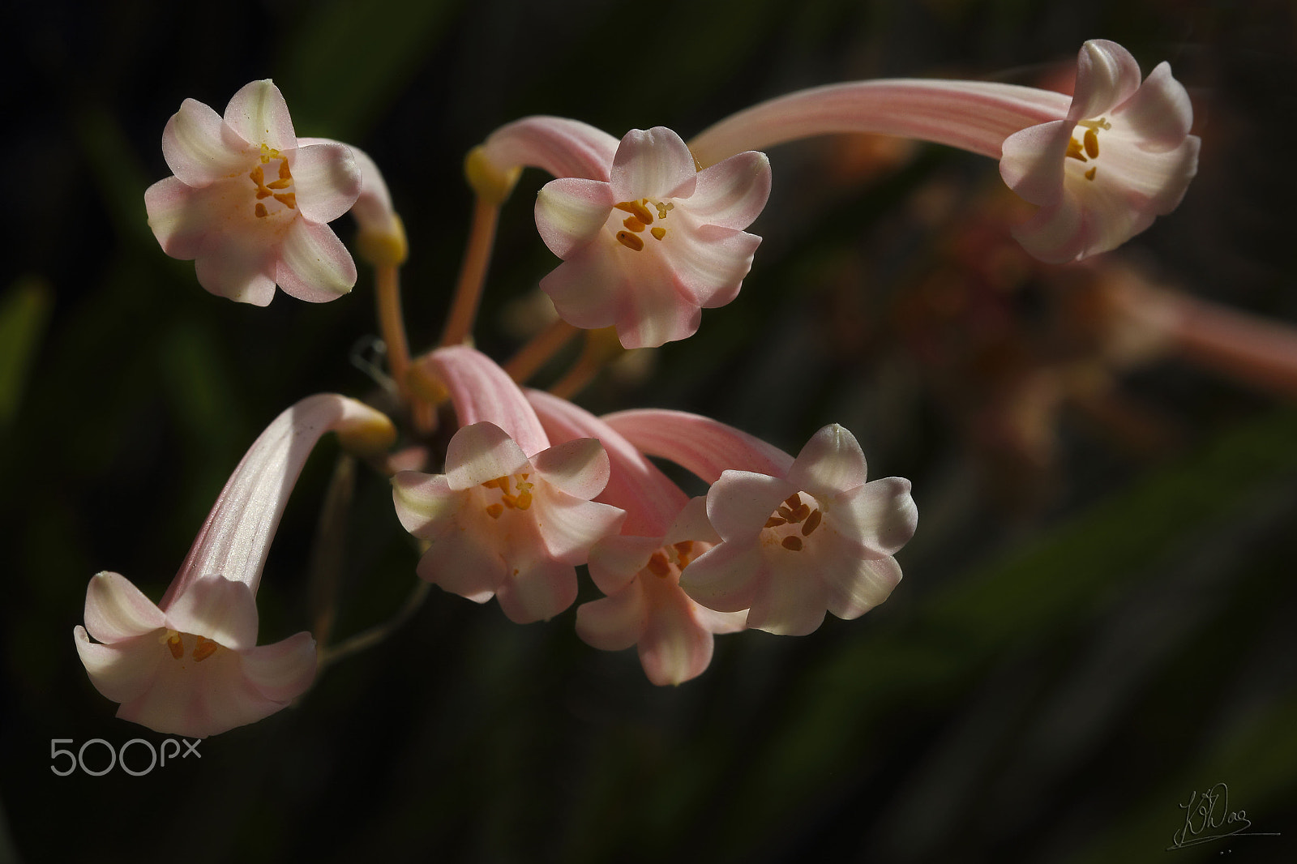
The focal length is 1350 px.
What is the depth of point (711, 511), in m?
0.107
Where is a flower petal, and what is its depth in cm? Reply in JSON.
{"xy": [216, 611], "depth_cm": 10.8}
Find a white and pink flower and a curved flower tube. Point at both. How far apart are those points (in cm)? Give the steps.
White and pink flower: at (217, 596), depth ~ 10.8 cm
Curved flower tube: at (1017, 140), depth ~ 11.5 cm
Gap across the image ~ 7.6 cm
Depth gap = 11.5 - 10.8 = 0.7 cm
Distance = sqrt(gap across the image**2 + depth gap**2) = sqrt(7.6**2 + 0.7**2) = 7.6 cm
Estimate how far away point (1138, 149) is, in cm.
12.5
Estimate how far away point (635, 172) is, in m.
0.108
